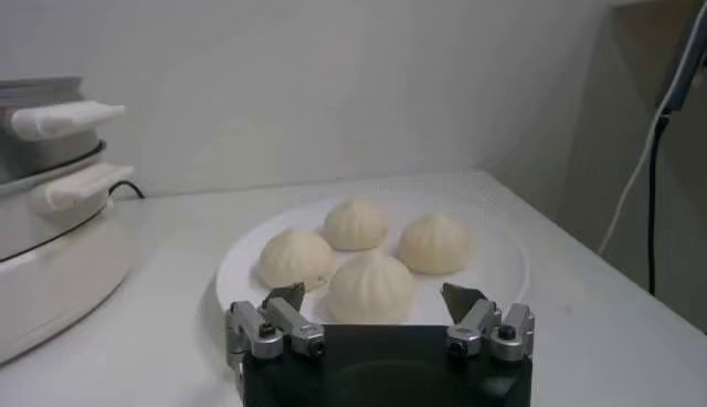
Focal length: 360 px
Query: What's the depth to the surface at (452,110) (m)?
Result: 0.672 meters.
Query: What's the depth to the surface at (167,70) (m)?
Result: 0.603 meters.
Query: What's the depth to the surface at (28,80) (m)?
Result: 0.293 meters.
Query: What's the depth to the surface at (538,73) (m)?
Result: 0.662 meters.
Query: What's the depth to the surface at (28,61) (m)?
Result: 0.587 meters.
